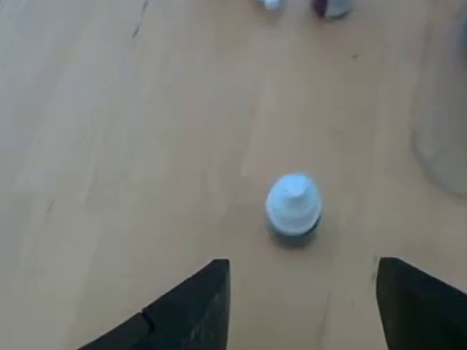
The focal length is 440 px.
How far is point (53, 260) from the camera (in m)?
0.174
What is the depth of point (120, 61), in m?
0.200
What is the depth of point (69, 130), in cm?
19.1
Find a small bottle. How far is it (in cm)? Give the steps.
Pixel: (294, 203)
Opposite edges: (266, 209), (321, 209)
Span in the image = 321 − 266 = 55 px
Real span ≈ 1.7 cm
Distance = focal length × real span ÷ span in the image = 440 × 1.7 ÷ 55 = 13.6 cm
